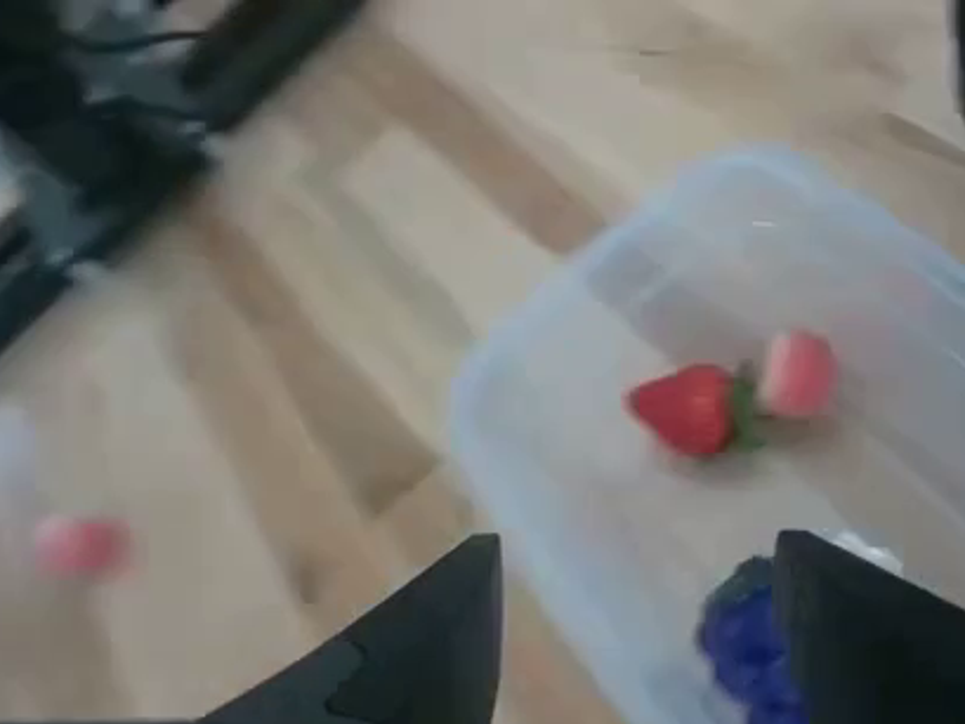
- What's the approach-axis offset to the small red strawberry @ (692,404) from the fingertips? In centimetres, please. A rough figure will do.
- I'd say 14 cm.
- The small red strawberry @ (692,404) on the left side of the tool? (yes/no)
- No.
